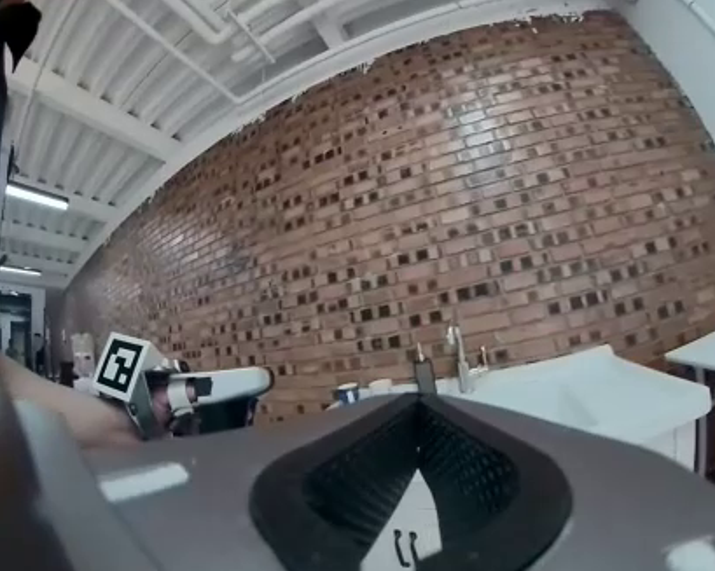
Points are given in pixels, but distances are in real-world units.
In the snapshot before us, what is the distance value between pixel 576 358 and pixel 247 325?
145.4 centimetres

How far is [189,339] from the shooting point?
1.627 meters

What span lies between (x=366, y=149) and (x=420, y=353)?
3.050 ft

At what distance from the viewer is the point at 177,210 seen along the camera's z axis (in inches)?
73.02

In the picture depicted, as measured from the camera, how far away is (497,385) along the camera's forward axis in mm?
764

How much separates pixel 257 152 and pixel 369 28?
1.089m

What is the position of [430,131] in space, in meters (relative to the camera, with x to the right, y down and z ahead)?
(0.295, -0.669, 1.004)

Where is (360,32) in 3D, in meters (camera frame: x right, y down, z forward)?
(-0.071, -1.647, 1.325)

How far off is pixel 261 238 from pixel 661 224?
1798 millimetres

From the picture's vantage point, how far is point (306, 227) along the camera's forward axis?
49.18 inches

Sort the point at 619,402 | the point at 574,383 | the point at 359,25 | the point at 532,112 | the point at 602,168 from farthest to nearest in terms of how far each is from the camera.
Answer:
1. the point at 359,25
2. the point at 532,112
3. the point at 602,168
4. the point at 574,383
5. the point at 619,402

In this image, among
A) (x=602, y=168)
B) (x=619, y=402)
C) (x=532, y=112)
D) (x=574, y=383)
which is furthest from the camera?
(x=532, y=112)

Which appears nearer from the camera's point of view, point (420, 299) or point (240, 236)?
point (420, 299)

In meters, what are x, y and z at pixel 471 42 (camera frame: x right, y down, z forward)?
(0.510, -1.242, 0.944)

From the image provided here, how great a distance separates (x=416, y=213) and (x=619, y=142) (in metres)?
0.905

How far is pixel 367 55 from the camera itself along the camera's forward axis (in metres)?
1.200

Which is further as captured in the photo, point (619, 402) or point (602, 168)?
point (602, 168)

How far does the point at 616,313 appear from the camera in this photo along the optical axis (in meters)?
0.637

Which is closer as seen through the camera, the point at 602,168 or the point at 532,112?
the point at 602,168

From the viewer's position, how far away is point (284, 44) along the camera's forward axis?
1.405m

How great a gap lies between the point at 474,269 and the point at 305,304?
747mm

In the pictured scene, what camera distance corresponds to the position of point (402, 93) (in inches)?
42.78

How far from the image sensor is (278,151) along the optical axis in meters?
1.409
